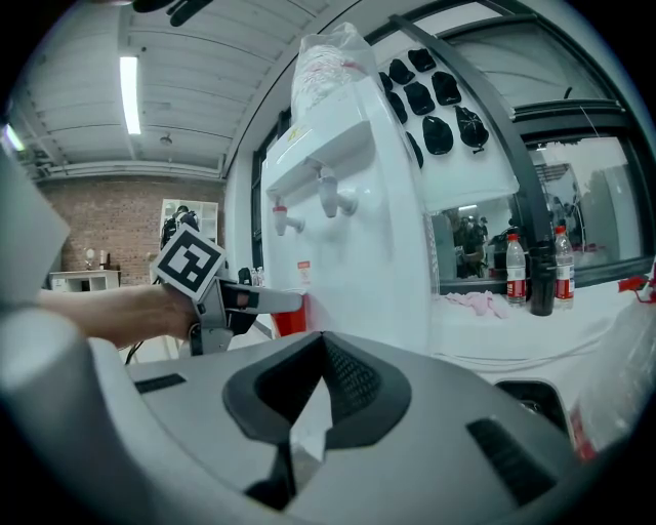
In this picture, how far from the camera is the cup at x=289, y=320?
Around 24.6 cm.
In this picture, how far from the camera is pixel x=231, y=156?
Around 230.0 cm.
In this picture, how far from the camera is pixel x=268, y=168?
Around 30.2 cm.
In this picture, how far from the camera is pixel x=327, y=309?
Around 24.2 cm.
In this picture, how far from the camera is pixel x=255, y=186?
Around 208.7 cm.
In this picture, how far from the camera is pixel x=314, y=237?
Around 26.2 cm.
